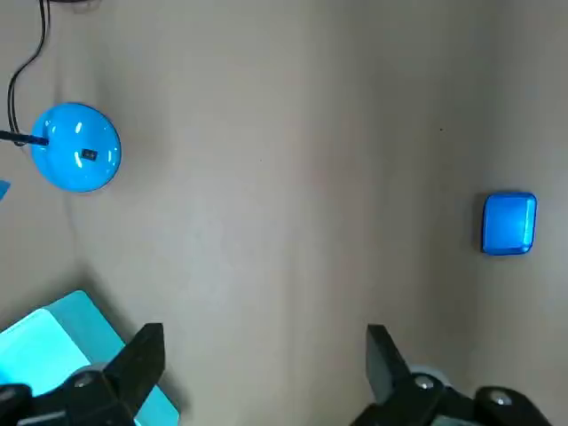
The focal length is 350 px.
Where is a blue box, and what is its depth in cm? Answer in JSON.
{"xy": [509, 212], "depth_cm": 55.6}
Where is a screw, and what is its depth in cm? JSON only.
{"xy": [498, 397], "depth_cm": 8.9}
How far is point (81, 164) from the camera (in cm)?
54.6
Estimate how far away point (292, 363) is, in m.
0.63
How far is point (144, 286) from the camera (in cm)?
60.4
